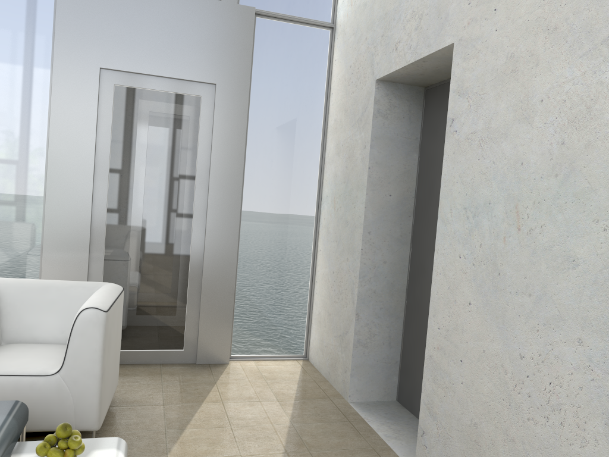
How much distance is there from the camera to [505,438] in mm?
1987

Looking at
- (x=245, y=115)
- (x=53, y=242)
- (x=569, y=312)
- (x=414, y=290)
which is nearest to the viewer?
(x=569, y=312)

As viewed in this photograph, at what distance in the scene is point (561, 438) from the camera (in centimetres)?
173

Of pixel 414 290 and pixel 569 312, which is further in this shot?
pixel 414 290

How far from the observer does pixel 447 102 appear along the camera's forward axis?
3185mm

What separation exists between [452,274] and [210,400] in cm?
179

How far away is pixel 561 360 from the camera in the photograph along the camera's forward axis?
175 cm

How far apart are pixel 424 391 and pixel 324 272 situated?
5.38ft

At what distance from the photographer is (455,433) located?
2300 millimetres

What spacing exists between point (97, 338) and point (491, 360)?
5.93 feet

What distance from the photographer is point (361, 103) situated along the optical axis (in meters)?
3.56

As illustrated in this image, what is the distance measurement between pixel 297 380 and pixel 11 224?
2.29 m

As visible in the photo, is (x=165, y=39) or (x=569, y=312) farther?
(x=165, y=39)

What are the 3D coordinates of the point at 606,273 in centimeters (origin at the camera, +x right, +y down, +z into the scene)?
(92, 14, 160)

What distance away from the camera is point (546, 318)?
1.83 meters

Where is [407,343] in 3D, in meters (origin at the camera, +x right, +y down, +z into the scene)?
(0.68, 0.76, 3.48)

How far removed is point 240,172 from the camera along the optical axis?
3980 millimetres

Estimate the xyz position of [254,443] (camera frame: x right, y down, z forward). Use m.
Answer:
(-0.26, 1.13, 2.78)

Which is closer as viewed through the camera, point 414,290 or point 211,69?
point 414,290

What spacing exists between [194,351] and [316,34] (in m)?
2.65

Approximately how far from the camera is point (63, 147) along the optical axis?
3.62 metres

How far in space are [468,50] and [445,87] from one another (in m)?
0.84

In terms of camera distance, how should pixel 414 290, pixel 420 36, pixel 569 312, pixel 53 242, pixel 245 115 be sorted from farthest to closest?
pixel 245 115, pixel 53 242, pixel 414 290, pixel 420 36, pixel 569 312
